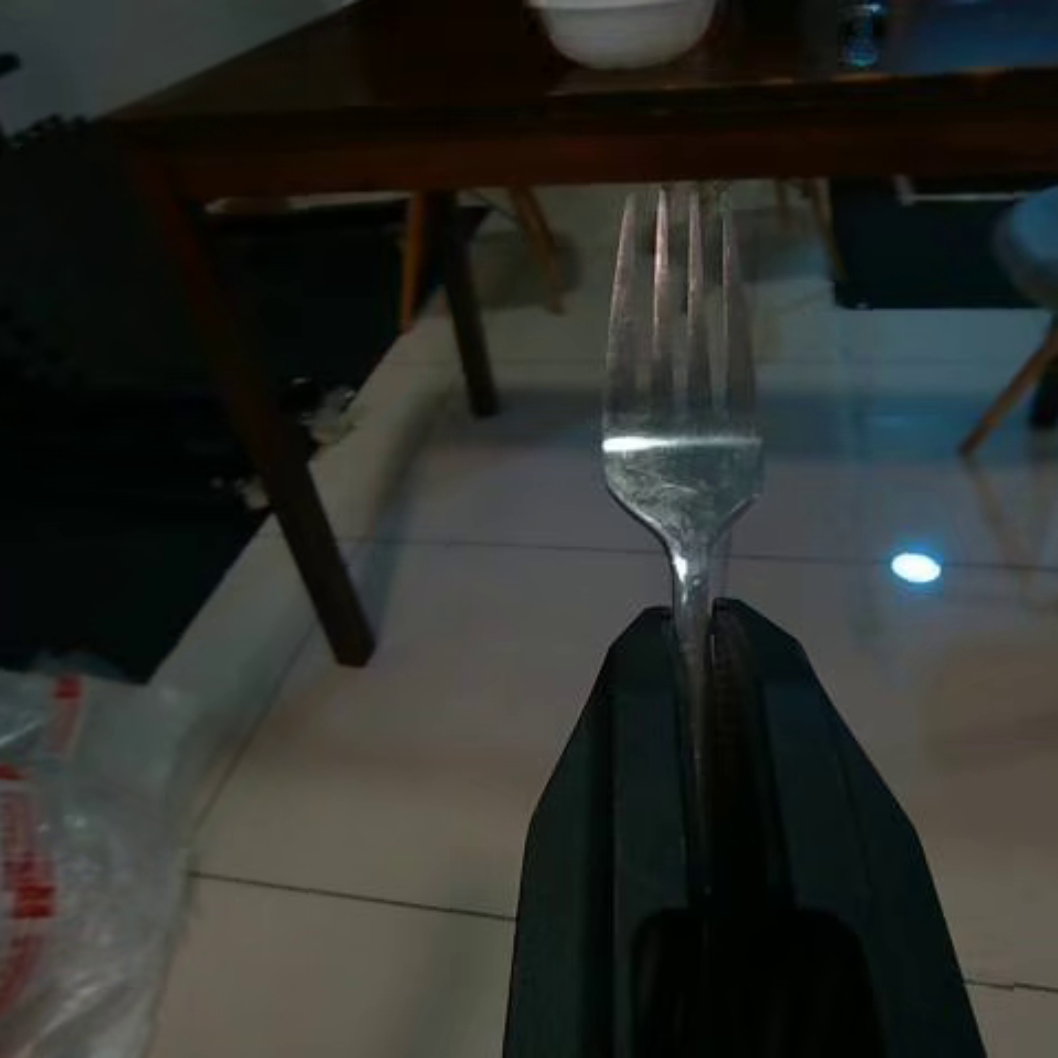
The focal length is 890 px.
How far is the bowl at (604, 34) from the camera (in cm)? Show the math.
Actual size ≈ 11.5 cm
Endpoints: (549, 34), (702, 34)
Apparent size = 702 - 549 = 153 px
Depth = focal length × actual size / apparent size = 890 × 11.5 / 153 = 66.9 cm
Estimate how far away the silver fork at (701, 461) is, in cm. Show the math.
Actual size ≈ 2.1 cm
Endpoints: (605, 461), (761, 461)
Apparent size = 761 - 605 = 156 px
Depth = focal length × actual size / apparent size = 890 × 2.1 / 156 = 12.0 cm
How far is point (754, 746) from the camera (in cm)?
7.6
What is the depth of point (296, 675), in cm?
113.7
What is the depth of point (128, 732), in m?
1.028
